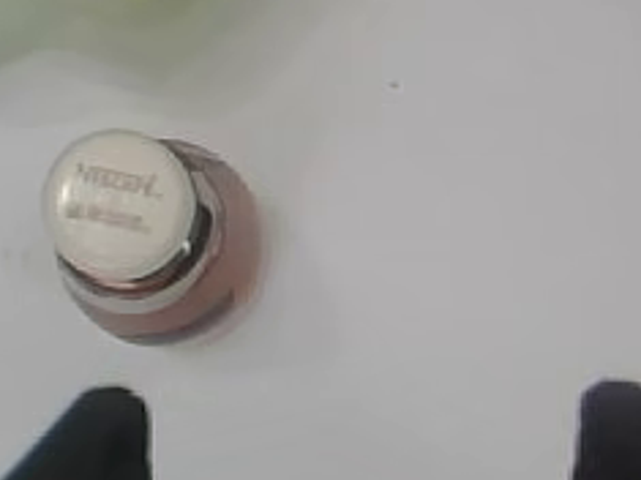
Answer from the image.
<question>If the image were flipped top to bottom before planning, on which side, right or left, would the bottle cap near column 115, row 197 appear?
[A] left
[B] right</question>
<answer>A</answer>
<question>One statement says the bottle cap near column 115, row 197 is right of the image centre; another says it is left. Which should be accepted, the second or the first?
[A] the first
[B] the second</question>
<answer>B</answer>
